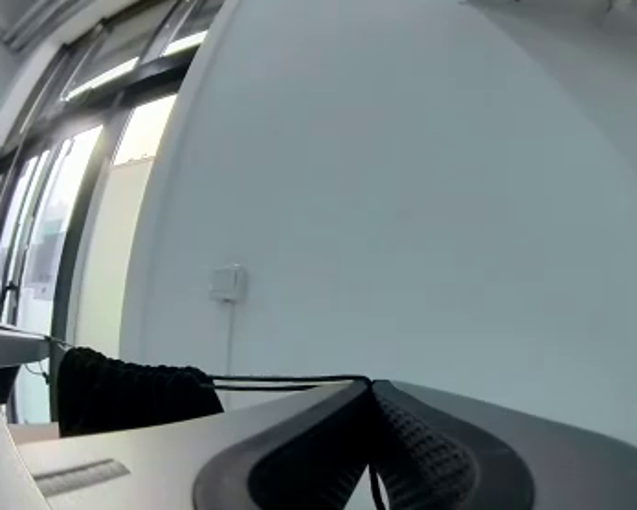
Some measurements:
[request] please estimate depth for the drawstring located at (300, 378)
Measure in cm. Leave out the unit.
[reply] 62.3
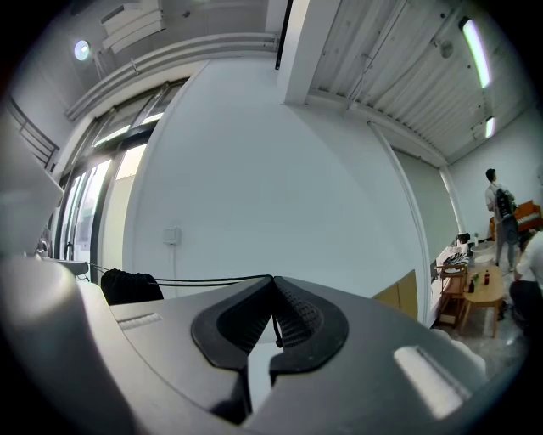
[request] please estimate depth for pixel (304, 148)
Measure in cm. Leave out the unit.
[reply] 87.1
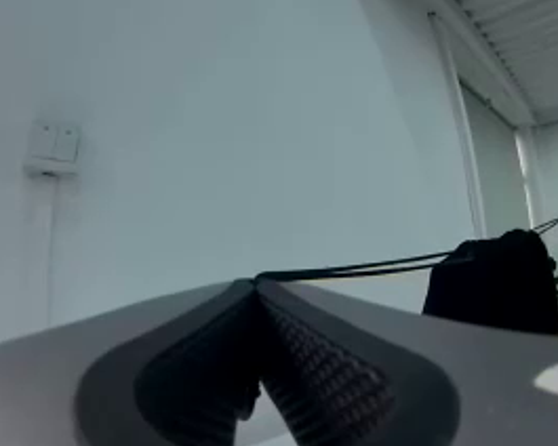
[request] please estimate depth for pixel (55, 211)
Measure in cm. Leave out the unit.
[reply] 45.0
